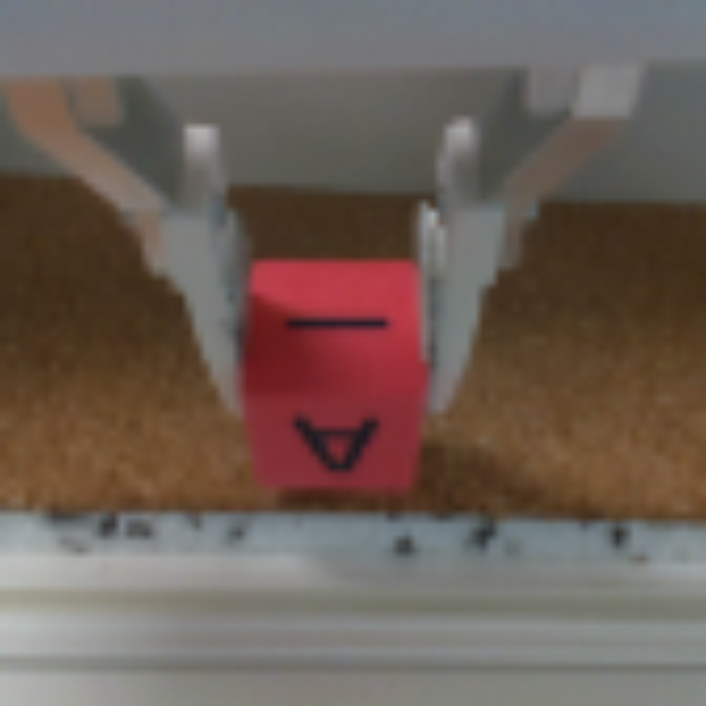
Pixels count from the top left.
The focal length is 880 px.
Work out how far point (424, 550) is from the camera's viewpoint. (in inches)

About 7.7 inches.

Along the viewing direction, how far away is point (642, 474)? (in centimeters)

It's 20.7 centimeters away.

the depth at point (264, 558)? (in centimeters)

Depth: 19.1 centimeters.

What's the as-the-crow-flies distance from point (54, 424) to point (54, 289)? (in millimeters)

95 millimeters

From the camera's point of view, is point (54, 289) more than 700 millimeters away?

No

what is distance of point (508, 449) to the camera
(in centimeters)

Estimated at 21.5 centimeters.

